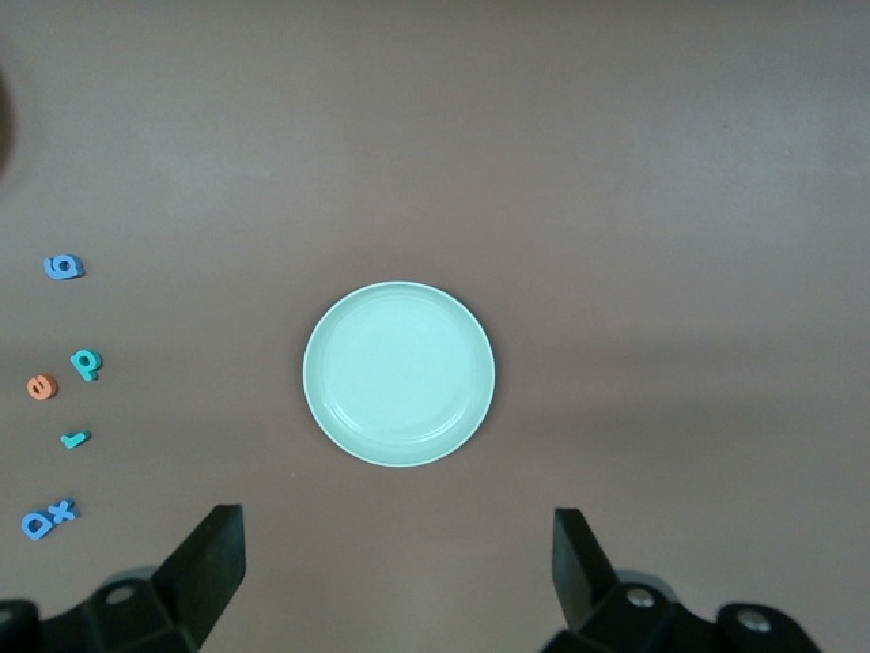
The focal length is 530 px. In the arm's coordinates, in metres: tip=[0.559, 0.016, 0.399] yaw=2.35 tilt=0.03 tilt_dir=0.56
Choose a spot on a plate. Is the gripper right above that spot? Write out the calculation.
Plate: pixel (400, 363)
Going straight down, the gripper lands at: (427, 329)
Gap right in the picture: about -0.029 m
Gap up in the picture: about -0.037 m
Picture right, in the arm's axes = (cos(yaw), sin(yaw)) = (cos(2.35), sin(2.35)) = (-0.703, 0.711)
Picture up, in the arm's axes = (-sin(yaw), cos(yaw)) = (-0.711, -0.703)
Move = gap right * picture right + gap up * picture up = -0.029 * (-0.703, 0.711) + (-0.037) * (-0.711, -0.703) = (0.047, 0.005) m
Target = tip + move = (0.559, 0.016) + (0.047, 0.005) = (0.606, 0.021) m
Length of the move = sqrt(0.047^2 + 0.005^2) = 0.047 m
Lined up (within 0.02 m)? 0.047 >= 0.02, so no
